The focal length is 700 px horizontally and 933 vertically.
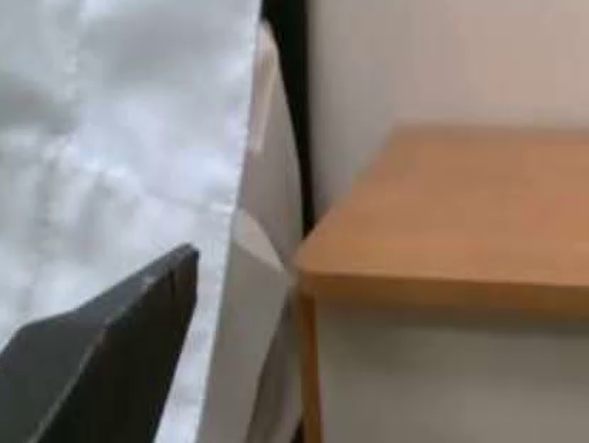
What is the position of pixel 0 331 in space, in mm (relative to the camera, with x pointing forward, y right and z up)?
(157, -60, -18)

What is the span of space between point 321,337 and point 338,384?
0.025m

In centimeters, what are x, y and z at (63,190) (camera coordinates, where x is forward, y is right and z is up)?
(15.9, -4.8, 0.5)

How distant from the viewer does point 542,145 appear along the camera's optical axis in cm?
59.4

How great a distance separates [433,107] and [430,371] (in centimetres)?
33.4

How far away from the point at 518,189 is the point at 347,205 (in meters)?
0.128

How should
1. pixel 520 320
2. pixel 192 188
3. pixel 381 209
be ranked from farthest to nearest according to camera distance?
pixel 381 209 → pixel 520 320 → pixel 192 188

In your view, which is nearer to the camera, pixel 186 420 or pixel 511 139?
pixel 186 420

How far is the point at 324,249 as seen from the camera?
0.421 m

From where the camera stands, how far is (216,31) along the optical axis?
14.9cm

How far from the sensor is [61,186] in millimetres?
159

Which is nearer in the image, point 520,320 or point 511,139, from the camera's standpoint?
point 520,320

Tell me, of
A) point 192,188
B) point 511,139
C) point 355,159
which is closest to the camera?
point 192,188

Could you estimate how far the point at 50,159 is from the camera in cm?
15.9

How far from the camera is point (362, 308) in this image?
0.401m

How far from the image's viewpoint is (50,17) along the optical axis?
0.157 meters

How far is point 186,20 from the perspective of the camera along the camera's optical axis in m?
0.151

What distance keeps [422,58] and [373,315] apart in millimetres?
335

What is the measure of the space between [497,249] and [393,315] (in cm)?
6.9

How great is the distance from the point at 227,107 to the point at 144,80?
0.019 metres

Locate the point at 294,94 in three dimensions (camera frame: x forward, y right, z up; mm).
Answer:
(709, 3, 96)

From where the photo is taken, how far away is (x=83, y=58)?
6.20 inches

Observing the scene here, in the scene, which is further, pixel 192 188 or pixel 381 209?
pixel 381 209
